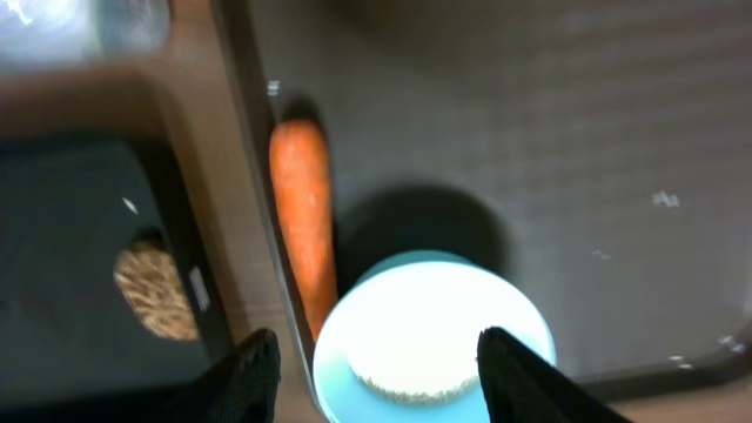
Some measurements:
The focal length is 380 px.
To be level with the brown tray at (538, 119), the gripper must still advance 14.0 centimeters.
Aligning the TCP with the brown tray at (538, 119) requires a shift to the right.
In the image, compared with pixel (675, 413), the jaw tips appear higher.
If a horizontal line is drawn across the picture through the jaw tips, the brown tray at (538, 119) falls above it.
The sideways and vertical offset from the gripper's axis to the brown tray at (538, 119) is 8.9 centimeters to the right and 2.6 centimeters up.
